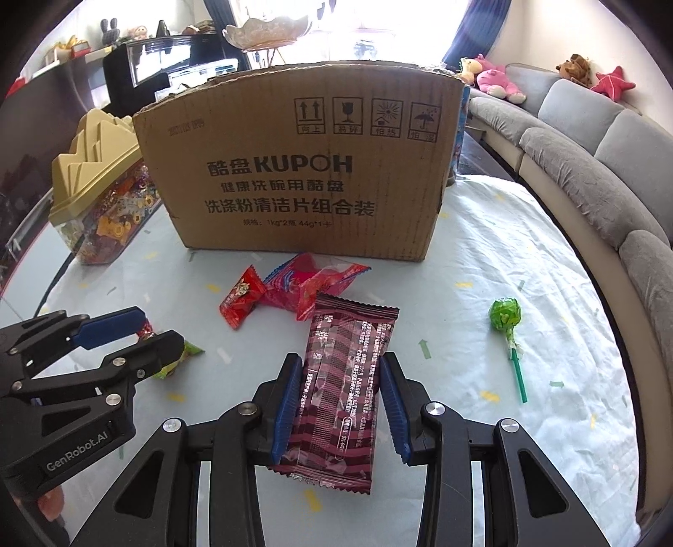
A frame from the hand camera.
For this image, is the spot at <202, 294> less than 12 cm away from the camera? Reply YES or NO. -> NO
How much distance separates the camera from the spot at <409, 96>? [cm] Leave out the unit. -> 10.6
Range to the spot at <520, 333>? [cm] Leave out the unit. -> 16.4
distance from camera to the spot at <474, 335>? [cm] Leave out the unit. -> 16.7
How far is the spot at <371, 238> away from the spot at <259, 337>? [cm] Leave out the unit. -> 11.0
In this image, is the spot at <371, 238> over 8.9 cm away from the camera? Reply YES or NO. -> YES
